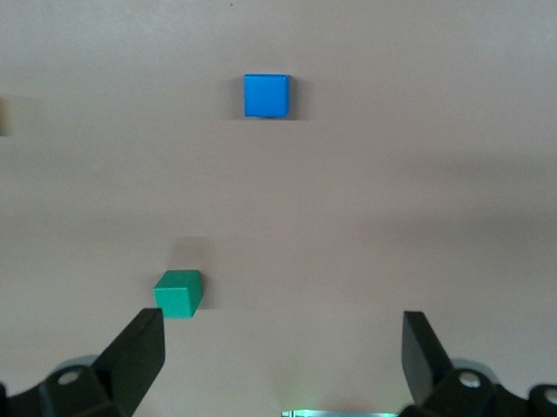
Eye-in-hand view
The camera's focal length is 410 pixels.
1. Is the small matte blue cube seen at [265, 90] within a radius of 200 mm around the gripper fingertips?
Nope
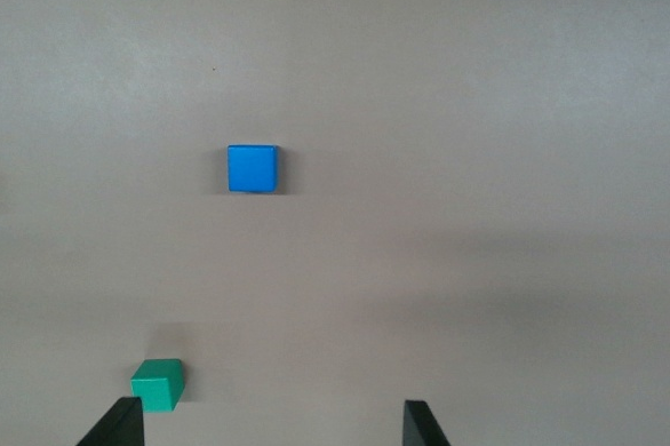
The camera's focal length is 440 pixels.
2. Is the small matte blue cube seen at [252, 162] within a radius of 200 mm around the gripper fingertips?
Nope
